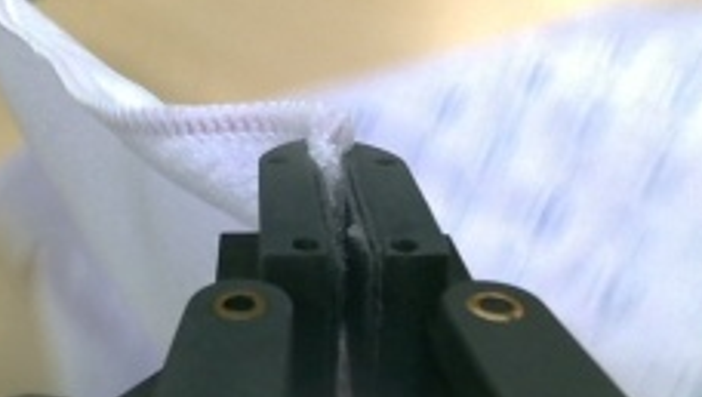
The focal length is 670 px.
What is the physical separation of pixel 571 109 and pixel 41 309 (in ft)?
1.056

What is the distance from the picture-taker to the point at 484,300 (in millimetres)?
76

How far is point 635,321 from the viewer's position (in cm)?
30.7

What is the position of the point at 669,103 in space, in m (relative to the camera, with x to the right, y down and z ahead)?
(0.181, -0.056, 0.407)

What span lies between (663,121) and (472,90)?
107mm

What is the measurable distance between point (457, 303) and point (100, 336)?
0.293 metres

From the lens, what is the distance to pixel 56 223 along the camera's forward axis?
389 millimetres

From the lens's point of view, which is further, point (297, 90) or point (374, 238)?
point (297, 90)

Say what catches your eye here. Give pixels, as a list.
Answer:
- stitched hem (201, 118)

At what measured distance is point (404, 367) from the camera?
0.084 metres

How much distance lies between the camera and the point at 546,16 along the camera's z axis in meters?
0.491

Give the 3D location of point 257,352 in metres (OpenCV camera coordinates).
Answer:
(-0.009, 0.014, 0.064)

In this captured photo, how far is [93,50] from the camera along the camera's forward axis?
538 mm

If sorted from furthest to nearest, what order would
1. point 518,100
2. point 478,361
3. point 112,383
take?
1. point 518,100
2. point 112,383
3. point 478,361

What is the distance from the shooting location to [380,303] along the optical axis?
0.267 feet

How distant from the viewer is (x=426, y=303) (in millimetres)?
82

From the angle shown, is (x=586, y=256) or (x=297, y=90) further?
(x=297, y=90)

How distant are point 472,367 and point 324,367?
0.95 inches
